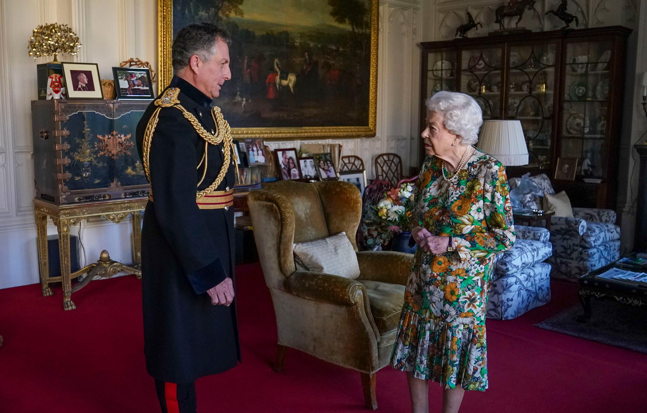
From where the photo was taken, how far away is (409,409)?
2986 mm

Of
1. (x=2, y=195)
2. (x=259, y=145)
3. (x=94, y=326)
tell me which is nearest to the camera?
(x=94, y=326)

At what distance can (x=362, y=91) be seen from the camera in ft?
24.8

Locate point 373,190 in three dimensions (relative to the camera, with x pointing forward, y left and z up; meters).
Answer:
(5.09, -0.43, 0.14)

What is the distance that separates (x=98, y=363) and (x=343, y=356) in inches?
59.2

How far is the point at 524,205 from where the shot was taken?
5629mm

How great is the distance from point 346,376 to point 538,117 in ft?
15.4

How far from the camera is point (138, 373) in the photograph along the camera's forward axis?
338 centimetres

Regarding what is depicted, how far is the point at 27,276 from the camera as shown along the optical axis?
16.7 feet

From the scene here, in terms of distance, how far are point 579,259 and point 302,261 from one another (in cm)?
319

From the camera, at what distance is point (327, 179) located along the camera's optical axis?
6863mm

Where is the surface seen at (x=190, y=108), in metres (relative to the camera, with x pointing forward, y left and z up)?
(2.07, 0.46, 0.34)

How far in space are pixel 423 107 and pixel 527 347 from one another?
15.7 feet

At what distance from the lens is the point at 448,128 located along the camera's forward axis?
233 centimetres

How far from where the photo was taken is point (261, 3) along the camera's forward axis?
6.37m

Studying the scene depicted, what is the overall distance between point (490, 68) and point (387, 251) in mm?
4335

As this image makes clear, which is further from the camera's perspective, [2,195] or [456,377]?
[2,195]

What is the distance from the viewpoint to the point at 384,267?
352 centimetres

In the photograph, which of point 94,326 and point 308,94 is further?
point 308,94

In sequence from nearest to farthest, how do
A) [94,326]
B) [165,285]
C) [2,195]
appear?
1. [165,285]
2. [94,326]
3. [2,195]

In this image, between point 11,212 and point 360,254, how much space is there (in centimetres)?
314

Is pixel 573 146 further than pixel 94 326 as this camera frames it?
Yes

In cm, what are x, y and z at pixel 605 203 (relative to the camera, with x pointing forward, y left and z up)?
(634, -300, 3)
